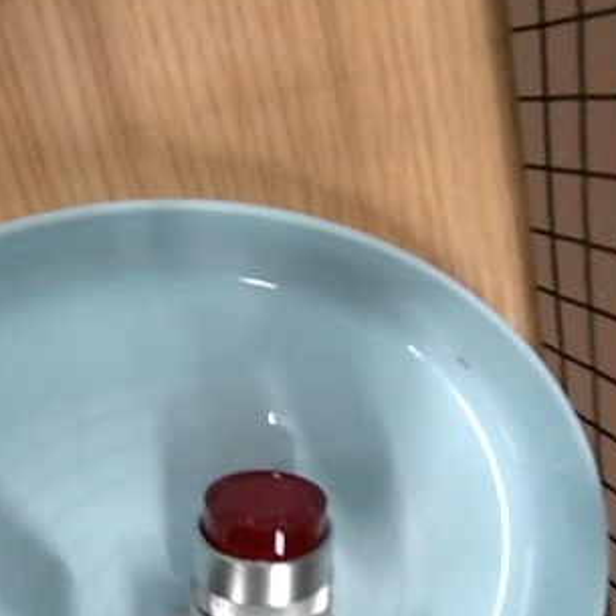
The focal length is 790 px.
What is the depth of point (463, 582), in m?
0.181
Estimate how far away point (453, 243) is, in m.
0.157
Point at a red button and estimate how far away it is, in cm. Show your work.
Pixel: (263, 516)
Endpoints: (202, 516), (326, 516)
Size in the image = 326 - 202 = 124 px
True size ~ 2.4 cm
Depth = focal length * true size / size in the image = 790 * 2.4 / 124 = 15.3 cm
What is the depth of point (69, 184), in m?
0.137
